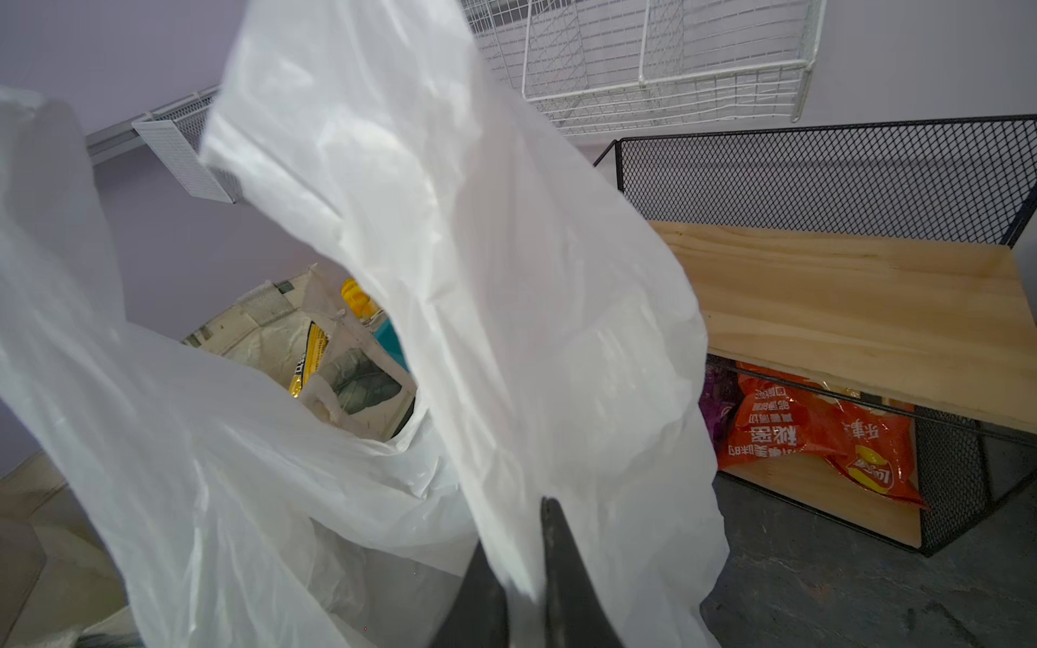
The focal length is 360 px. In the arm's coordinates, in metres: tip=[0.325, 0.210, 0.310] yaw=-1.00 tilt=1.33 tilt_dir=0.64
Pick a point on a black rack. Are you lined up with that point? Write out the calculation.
Black rack: at (934, 179)
Where the gripper would land if lowered straight down: (520, 519)
Gap right in the image ≈ 0.291 m
Gap up in the image ≈ 0.220 m
Image right, in the arm's axes = (cos(yaw), sin(yaw)) = (cos(-1.00), sin(-1.00)) = (0.540, -0.841)
Image up, in the arm's axes = (-sin(yaw), cos(yaw)) = (0.841, 0.540)
Move = gap right × image right + gap up × image up = 0.291 × (0.540, -0.841) + 0.220 × (0.841, 0.540) = (0.342, -0.126) m
Goal = tip + move = (0.325, 0.210) + (0.342, -0.126) = (0.667, 0.084) m
Distance to move = √(0.342² + (-0.126)²) = 0.364 m
Lined up (within 0.02 m)? 0.364 ≥ 0.02, so no
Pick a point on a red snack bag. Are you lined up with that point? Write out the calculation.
Red snack bag: at (880, 464)
Where the gripper would land if lowered straight down: (520, 519)
Gap right in the image ≈ 0.236 m
Gap up in the image ≈ 0.109 m
Image right, in the arm's axes = (cos(yaw), sin(yaw)) = (cos(-1.00), sin(-1.00)) = (0.540, -0.841)
Image up, in the arm's axes = (-sin(yaw), cos(yaw)) = (0.841, 0.540)
Move = gap right × image right + gap up × image up = 0.236 × (0.540, -0.841) + 0.109 × (0.841, 0.540) = (0.219, -0.140) m
Goal = tip + move = (0.325, 0.210) + (0.219, -0.140) = (0.544, 0.070) m
Distance to move = √(0.219² + (-0.140)²) = 0.260 m
Lined up (within 0.02 m)? 0.260 ≥ 0.02, so no
